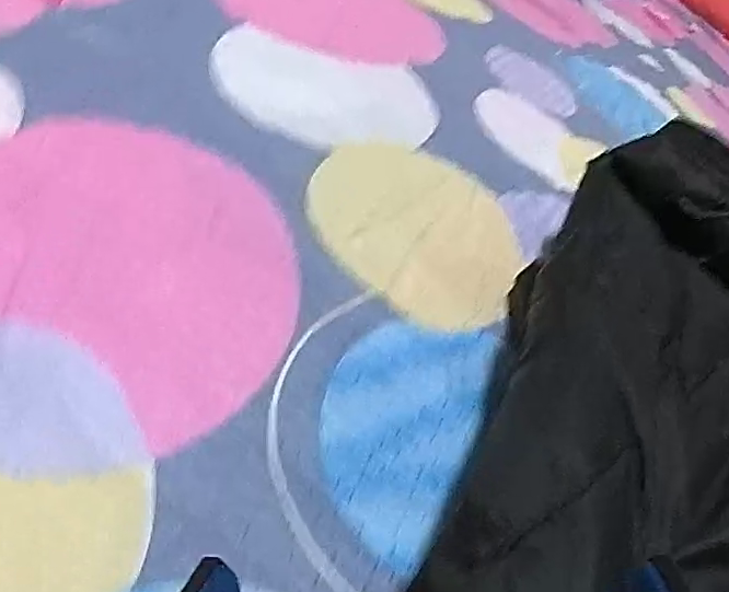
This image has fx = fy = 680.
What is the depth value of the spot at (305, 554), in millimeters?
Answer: 195 millimeters
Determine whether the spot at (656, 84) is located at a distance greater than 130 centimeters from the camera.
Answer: nope
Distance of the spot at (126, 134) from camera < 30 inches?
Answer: yep
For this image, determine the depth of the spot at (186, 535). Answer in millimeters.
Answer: 185 millimeters
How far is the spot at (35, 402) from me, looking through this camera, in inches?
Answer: 7.6 inches
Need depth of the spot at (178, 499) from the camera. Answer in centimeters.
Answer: 19.2 centimeters
